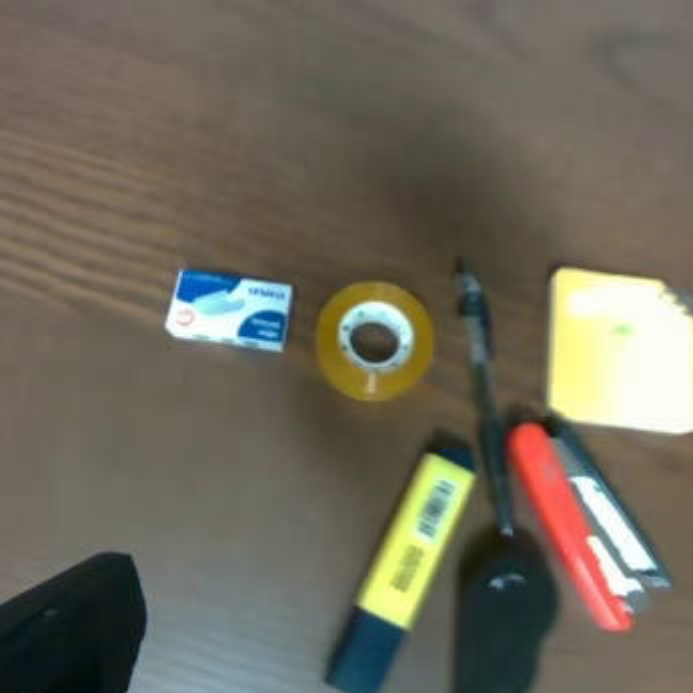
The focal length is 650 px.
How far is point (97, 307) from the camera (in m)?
0.304
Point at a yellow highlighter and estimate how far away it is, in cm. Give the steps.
Pixel: (425, 519)
Edge pixels: (377, 556), (430, 580)
Apparent size = sqrt((430 - 377)**2 + (580 - 556)**2) = 58 px
Physical size ~ 2.6 cm
Distance from the camera = focal length * physical size / apparent size = 650 * 2.6 / 58 = 29.1 cm
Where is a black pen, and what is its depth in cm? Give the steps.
Pixel: (475, 313)
Edge pixels: (465, 266), (509, 535)
Apparent size = sqrt((509 - 465)**2 + (535 - 266)**2) = 273 px
Physical size ~ 13.7 cm
Distance from the camera = focal length * physical size / apparent size = 650 * 13.7 / 273 = 32.6 cm
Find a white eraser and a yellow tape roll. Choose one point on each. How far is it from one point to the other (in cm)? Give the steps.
White eraser: at (229, 309), depth ~ 30.2 cm
Yellow tape roll: at (373, 369), depth ~ 30.5 cm
Difference across the image ~ 7.2 cm
Depth difference = 30.5 - 30.2 = 0.3 cm
Total distance = sqrt(difference across the image**2 + depth difference**2) = sqrt(7.2**2 + 0.3**2) = 7.2 cm
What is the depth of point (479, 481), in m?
0.319
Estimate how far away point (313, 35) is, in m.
0.366
